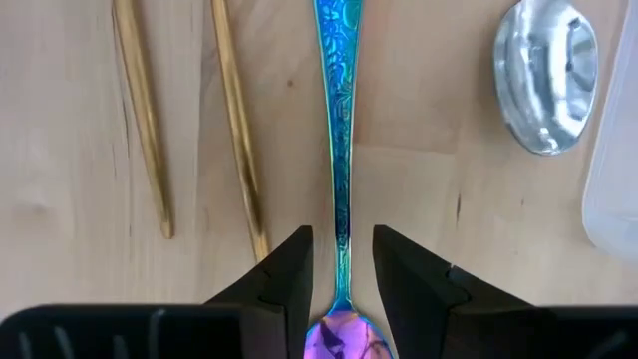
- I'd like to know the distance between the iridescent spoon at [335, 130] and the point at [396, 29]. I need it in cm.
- The segment joining the iridescent spoon at [335, 130] and the point at [396, 29] has a length of 3.8 centimetres.
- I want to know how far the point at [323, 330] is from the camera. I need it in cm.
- The point at [323, 330] is at a depth of 12.3 centimetres.
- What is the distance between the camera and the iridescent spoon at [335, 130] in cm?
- In this image, the depth of the iridescent spoon at [335, 130] is roughly 10.7 centimetres.
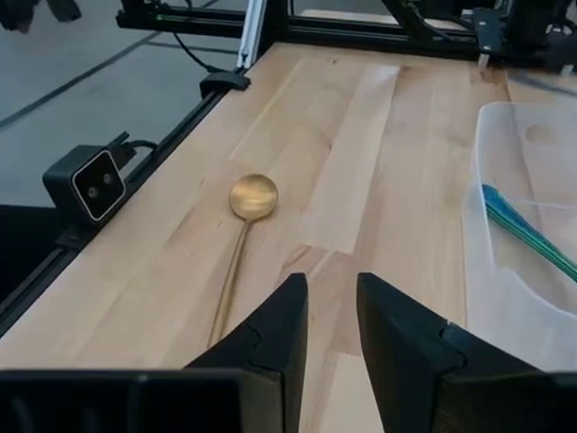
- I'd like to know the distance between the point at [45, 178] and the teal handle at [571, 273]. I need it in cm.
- The segment joining the point at [45, 178] and the teal handle at [571, 273] has a length of 36.5 centimetres.
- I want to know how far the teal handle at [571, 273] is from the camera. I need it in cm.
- The teal handle at [571, 273] is at a depth of 25.2 centimetres.
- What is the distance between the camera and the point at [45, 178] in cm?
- In this image, the depth of the point at [45, 178] is roughly 28.6 centimetres.
